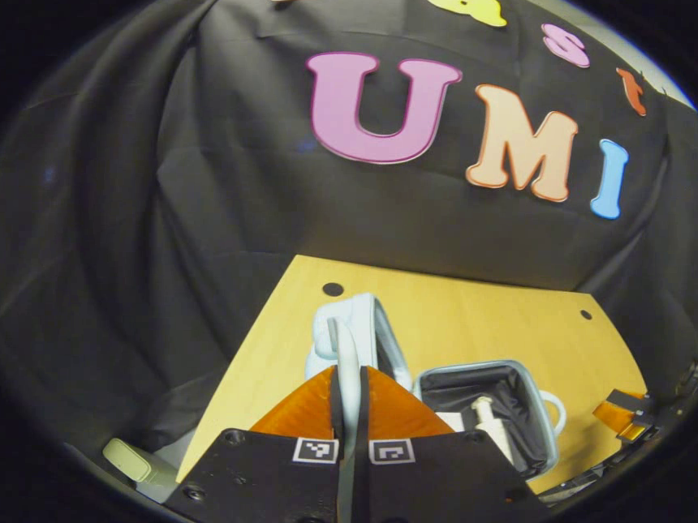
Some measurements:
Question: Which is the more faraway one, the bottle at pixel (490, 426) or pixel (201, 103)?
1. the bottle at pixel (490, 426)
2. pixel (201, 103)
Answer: 2

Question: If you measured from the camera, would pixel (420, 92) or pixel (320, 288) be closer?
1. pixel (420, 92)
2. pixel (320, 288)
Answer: 1

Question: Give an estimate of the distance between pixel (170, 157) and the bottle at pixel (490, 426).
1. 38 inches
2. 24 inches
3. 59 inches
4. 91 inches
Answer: 1

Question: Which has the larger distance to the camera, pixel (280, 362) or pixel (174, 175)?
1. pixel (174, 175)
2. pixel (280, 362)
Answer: 1

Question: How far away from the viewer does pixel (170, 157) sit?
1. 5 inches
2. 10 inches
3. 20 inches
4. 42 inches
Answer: 3

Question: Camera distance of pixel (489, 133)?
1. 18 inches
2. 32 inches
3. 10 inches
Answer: 1

